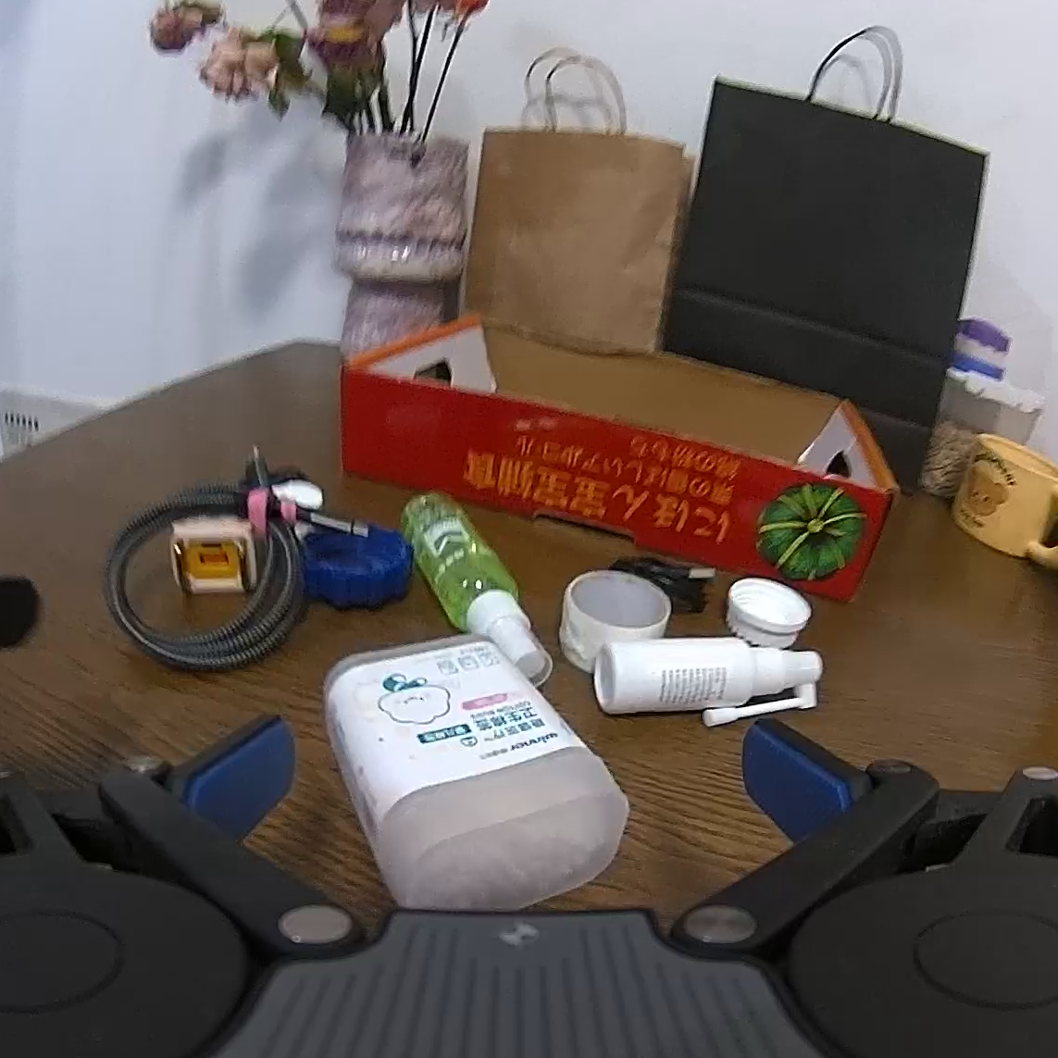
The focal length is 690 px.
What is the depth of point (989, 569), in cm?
44.7
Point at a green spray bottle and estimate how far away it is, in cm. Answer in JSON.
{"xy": [460, 564], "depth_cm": 29.8}
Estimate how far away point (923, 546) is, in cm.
46.4
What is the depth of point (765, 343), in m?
0.559
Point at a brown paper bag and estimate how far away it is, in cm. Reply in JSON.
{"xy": [576, 235], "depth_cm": 60.7}
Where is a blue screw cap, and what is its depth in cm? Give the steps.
Pixel: (358, 573)
Edges: (304, 570), (412, 565)
Span in the image = sqrt((412 - 304)^2 + (570 - 565)^2) = 108 px
Real span ≈ 4.9 cm
Distance from the camera = focal length * real span / span in the image = 690 * 4.9 / 108 = 31.3 cm
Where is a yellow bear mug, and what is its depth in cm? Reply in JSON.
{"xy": [1011, 494], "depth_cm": 46.2}
